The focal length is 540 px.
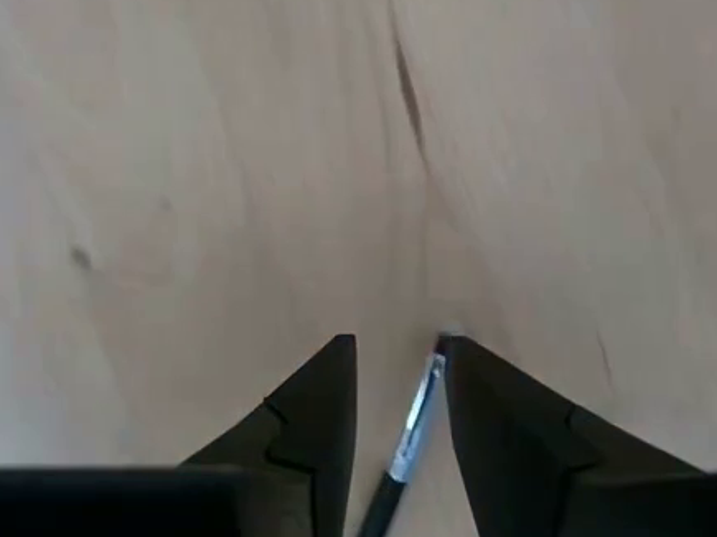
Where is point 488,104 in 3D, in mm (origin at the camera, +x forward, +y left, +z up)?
(127, -31, 39)

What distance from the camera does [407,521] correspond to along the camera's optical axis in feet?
0.443

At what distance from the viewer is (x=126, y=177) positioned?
5.21 inches

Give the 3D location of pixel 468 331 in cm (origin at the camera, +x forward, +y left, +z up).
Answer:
(13.1, -2.7, -1.5)

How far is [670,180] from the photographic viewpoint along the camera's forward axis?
0.127 meters

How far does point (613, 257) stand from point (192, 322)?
0.343 feet

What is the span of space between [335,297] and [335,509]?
0.208 ft

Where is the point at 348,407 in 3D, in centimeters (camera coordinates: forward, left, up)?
(8.2, 0.2, -2.1)

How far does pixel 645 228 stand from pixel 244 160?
0.098 metres

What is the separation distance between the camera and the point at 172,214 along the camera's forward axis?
13.2 centimetres

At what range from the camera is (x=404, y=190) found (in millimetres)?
130

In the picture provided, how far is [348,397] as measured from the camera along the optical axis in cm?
8.2

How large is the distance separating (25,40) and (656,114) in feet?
0.506

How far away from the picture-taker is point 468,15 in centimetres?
12.6

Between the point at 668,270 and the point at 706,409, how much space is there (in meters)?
0.035

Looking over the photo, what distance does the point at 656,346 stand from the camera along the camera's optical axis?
0.129 metres

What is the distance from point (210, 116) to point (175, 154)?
13 millimetres

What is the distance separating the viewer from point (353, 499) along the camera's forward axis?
135mm

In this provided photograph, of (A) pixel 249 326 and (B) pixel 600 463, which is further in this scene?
(A) pixel 249 326

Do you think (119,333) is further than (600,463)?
Yes

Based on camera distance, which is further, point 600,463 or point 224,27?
point 224,27
